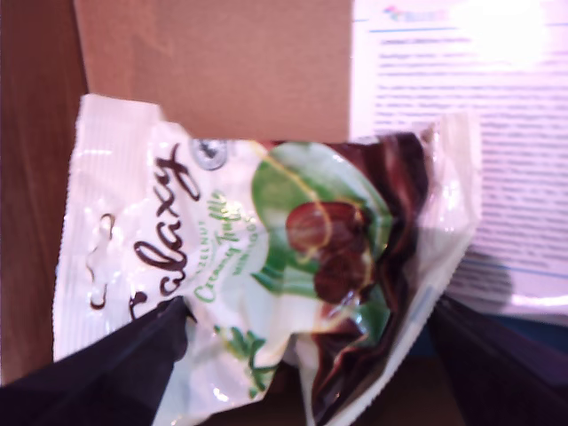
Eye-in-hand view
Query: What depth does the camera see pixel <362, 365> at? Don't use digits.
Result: one hundred sixteen millimetres
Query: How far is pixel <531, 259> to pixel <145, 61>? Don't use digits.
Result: one hundred sixty-eight millimetres
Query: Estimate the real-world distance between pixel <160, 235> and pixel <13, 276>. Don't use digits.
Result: sixty-two millimetres
